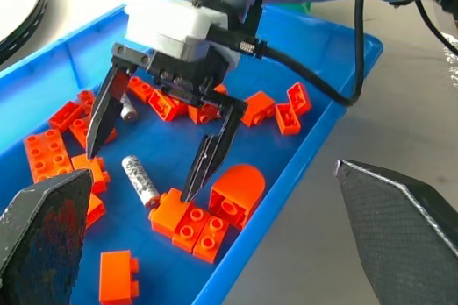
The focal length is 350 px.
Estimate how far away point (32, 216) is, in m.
0.066
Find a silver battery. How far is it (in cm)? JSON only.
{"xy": [140, 180], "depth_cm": 25.1}
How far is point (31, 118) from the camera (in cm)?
28.6
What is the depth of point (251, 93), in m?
0.318
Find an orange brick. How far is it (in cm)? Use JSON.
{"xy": [118, 291], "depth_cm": 19.8}
